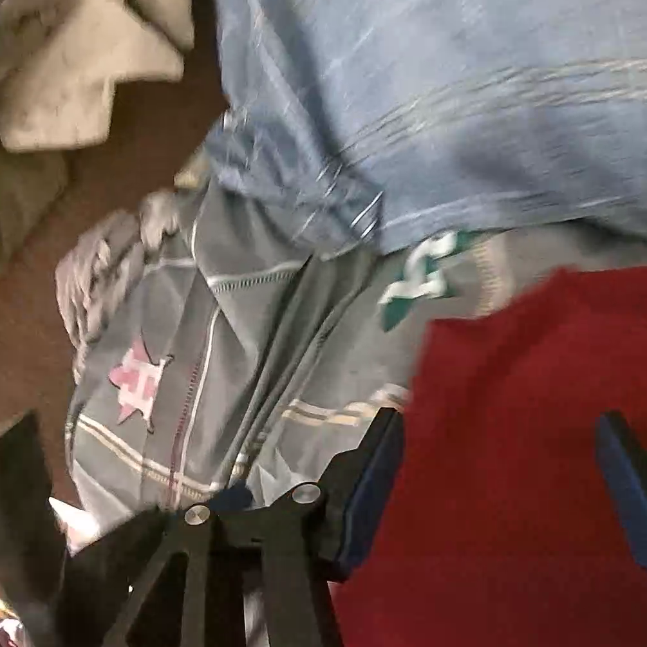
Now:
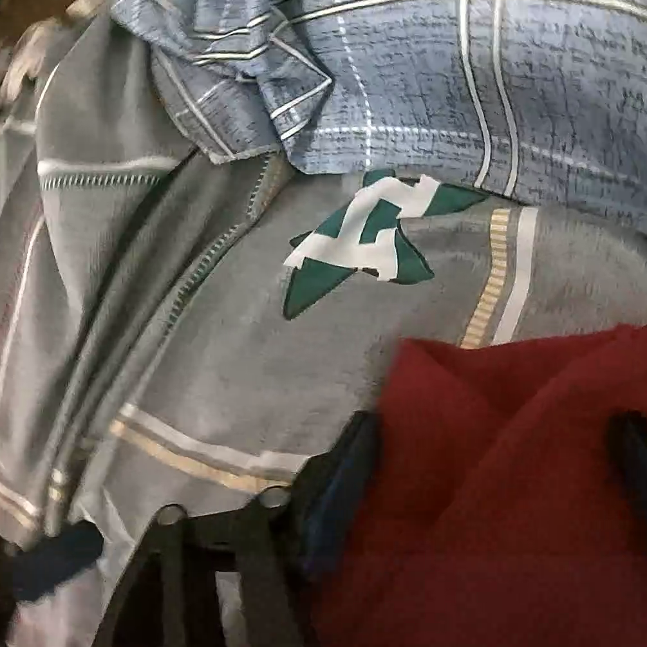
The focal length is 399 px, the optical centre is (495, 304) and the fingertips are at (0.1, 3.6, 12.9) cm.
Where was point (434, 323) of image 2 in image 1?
[462, 313]
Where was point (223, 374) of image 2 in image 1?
[352, 370]
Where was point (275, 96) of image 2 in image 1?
[351, 212]
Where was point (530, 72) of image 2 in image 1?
[505, 154]
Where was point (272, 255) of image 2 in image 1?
[373, 301]
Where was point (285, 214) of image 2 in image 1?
[378, 278]
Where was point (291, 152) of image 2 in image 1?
[372, 242]
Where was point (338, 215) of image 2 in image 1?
[407, 271]
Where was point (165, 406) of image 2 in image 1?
[316, 396]
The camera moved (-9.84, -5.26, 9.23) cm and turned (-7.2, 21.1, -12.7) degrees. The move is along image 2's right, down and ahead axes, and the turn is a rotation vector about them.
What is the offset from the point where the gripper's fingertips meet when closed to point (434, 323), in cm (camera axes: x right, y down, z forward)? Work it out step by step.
Match in image 1: (462, 313)
Lens distortion: small
Corrected for the turn = (462, 313) rotated by (7.2, -21.1, 12.7) degrees = (307, 235)
Shift in x = 307 - 434 = -127 px
Pixels from centre = 307 - 495 = -188 px
Depth = (focal length * move right - pixels from centre * move ahead) / shift = (399 * (-9.84) - (-188) * 9.23) / (-127) = (-3926.16 - (-1735.24)) / (-127) = -2190.92 / (-127) = 17.3 cm
Right of the camera = (x - centre x) * depth / focal length = (434 - 495) * 17.3 / 399 = -2.6 cm
Down from the camera = (y - centre y) * depth / focal length = (323 - 304) * 17.3 / 399 = 0.8 cm
From the fingertips = (right, down, depth) - fingertips = (-2.6, 0.8, 17.3) - (0.1, 3.6, 12.9) = (-2.7, -2.8, 4.4) cm
Is that point where the fingertips would close? no
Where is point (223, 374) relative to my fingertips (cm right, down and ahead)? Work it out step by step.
Match in image 1: (352, 370)
Lens distortion: too large to triangulate
Estimated depth ~ 15.6 cm
Right of the camera ~ -13.0 cm
Down from the camera ~ 3.4 cm
From the fingertips = (right, down, depth) - fingertips = (-13.0, 3.4, 15.6) - (0.1, 3.6, 12.9) = (-13.1, -0.2, 2.7) cm
Is that point where the fingertips would close? no
